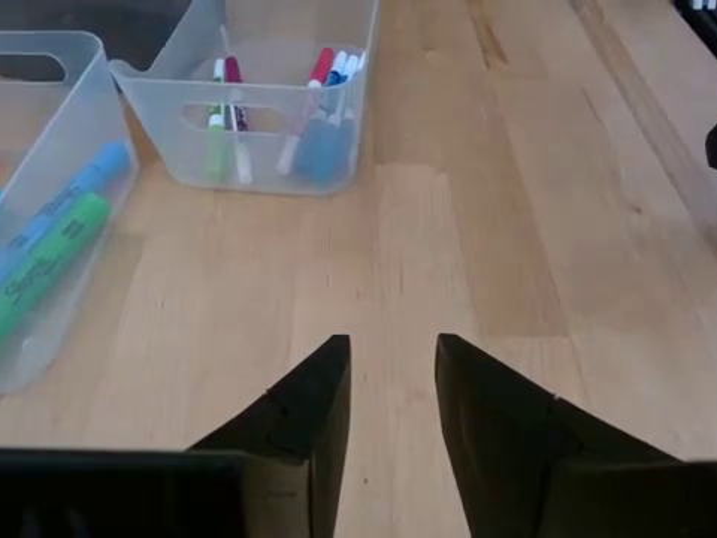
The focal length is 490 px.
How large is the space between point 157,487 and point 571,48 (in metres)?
0.466

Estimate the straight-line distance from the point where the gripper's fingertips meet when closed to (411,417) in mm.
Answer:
128

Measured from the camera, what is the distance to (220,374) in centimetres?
23.6

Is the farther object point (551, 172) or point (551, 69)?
point (551, 69)

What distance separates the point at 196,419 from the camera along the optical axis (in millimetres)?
222

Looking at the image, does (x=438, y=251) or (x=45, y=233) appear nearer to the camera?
(x=45, y=233)

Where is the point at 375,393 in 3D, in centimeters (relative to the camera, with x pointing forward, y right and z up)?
(23.2, 0.8, -6.0)

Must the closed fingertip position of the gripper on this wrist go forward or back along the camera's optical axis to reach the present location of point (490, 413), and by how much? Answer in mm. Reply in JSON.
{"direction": "back", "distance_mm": 38}

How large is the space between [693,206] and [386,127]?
0.202 metres

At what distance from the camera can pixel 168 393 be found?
229mm

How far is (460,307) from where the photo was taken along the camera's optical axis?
0.261 meters

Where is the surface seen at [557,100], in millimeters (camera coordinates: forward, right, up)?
(368, 149, 126)

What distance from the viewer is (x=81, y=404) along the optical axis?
22.4 cm

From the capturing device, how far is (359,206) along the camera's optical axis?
30.2cm

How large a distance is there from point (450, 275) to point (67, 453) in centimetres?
24.9

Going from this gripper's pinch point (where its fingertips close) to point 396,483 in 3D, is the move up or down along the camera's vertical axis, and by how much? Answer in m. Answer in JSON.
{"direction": "down", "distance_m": 0.073}

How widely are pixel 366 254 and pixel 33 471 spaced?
0.249 m

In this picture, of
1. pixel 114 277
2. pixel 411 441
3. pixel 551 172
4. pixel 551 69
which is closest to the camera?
pixel 411 441

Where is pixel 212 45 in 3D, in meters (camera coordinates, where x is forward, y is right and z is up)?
(0.383, -0.117, 0.179)

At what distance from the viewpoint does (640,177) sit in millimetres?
322

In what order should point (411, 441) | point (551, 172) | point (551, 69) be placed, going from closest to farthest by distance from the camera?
point (411, 441)
point (551, 172)
point (551, 69)

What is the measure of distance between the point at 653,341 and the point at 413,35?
31.2cm

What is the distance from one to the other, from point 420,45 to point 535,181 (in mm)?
173

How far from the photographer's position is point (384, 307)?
0.853 ft

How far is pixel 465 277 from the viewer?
0.893ft

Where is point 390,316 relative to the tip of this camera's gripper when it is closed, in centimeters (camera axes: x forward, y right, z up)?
(14.7, 1.1, -0.5)
